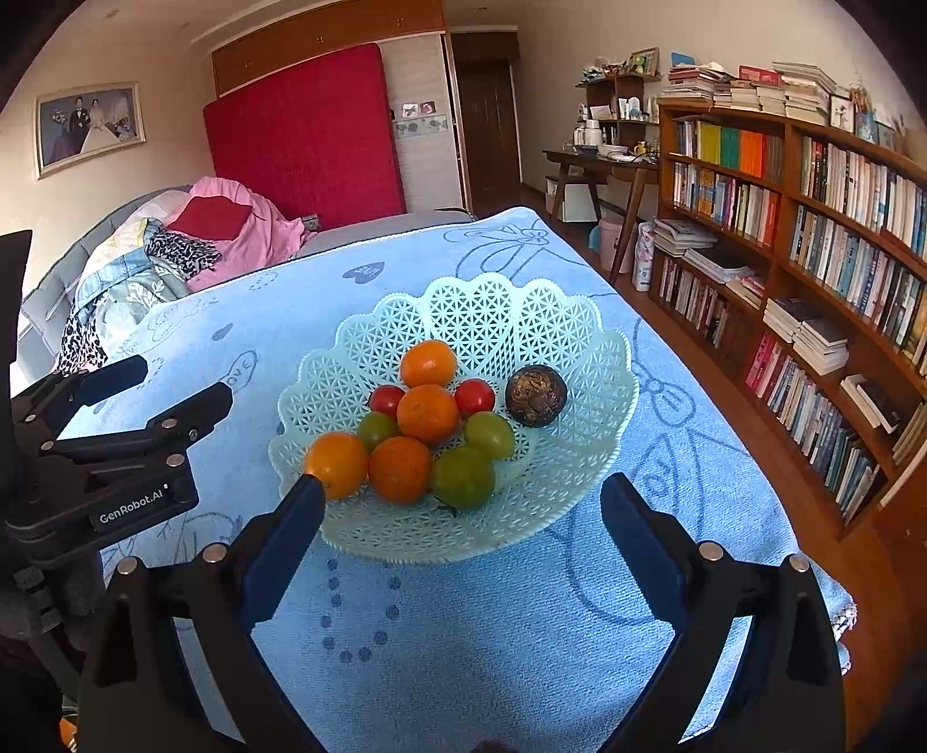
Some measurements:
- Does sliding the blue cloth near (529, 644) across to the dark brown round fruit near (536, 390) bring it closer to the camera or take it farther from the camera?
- Farther
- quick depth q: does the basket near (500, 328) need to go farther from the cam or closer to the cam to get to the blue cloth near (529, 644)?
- Closer
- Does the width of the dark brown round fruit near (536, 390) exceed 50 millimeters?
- No
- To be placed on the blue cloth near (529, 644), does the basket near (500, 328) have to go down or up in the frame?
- Down
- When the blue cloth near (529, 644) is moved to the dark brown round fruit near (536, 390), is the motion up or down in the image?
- Up
